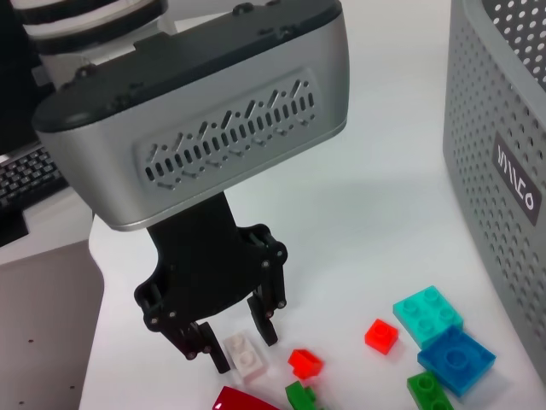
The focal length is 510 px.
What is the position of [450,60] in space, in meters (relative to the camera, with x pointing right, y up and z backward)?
(0.117, 0.101, -0.355)

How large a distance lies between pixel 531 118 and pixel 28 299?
742 mm

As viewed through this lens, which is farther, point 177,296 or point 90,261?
point 90,261

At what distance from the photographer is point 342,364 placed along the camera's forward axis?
32.3 cm

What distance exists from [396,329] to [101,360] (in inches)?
7.85

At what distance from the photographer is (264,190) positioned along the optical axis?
448mm

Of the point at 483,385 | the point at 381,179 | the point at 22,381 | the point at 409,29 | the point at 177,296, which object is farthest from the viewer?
the point at 22,381

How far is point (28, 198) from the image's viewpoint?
811 mm

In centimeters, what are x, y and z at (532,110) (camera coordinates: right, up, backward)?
(11.2, 4.3, -22.9)

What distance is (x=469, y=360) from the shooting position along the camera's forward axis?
301mm

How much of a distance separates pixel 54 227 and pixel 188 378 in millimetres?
513

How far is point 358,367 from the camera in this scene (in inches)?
12.60

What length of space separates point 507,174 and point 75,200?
67.9cm

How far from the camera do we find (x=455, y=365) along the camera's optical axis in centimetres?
30.1

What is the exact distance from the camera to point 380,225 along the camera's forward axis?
397 mm

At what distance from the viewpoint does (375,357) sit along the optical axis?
1.059 ft

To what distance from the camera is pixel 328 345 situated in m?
0.334

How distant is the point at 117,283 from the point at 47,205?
46.9cm

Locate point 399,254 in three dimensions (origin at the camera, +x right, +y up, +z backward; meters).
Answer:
(0.088, -0.034, -0.375)

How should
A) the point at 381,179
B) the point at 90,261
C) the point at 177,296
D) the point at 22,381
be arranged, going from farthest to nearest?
the point at 22,381 > the point at 90,261 > the point at 381,179 > the point at 177,296

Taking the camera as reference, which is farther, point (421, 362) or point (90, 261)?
point (90, 261)

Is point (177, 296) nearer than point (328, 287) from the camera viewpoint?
Yes

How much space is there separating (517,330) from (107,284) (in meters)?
0.289
